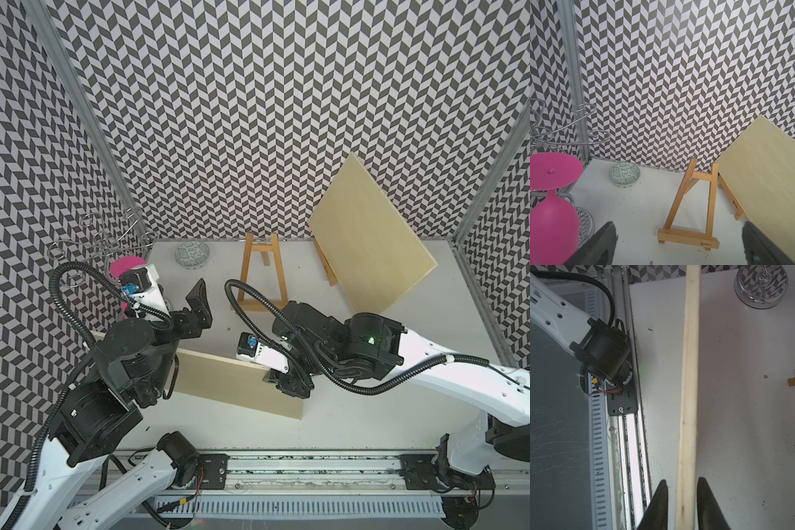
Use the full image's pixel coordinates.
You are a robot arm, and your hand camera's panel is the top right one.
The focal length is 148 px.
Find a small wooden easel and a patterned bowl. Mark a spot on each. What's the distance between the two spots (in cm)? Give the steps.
Small wooden easel: pixel (688, 239), depth ≈ 44.8 cm
Patterned bowl: pixel (624, 175), depth ≈ 64.7 cm
Gap across the image ≈ 27.5 cm
Depth gap = 64.7 − 44.8 = 19.9 cm
Straight-line distance = √(gap across the image² + depth gap²) = √(27.5² + 19.9²) = 33.9 cm
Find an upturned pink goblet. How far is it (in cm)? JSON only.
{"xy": [550, 207], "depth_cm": 23.8}
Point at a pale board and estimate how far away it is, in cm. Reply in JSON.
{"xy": [779, 188], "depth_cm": 48.2}
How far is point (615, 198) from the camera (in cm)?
56.1
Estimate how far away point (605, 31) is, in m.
0.49
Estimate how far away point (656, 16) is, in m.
0.46
